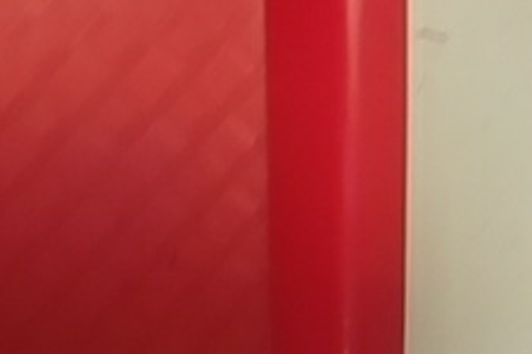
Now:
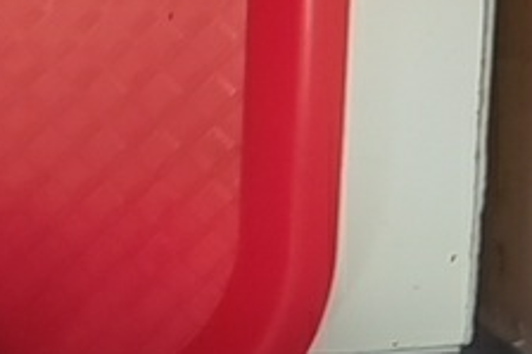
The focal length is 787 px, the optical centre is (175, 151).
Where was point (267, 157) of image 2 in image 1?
out of view
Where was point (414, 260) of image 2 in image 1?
out of view
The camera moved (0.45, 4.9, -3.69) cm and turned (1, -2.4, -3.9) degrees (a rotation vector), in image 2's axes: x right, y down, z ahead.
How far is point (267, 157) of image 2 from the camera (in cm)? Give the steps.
Match in image 1: out of view, so can't triangulate
Estimated depth ≈ 16.7 cm
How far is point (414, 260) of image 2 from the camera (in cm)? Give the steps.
Match in image 1: out of view, so can't triangulate
Estimated depth ≈ 19.1 cm
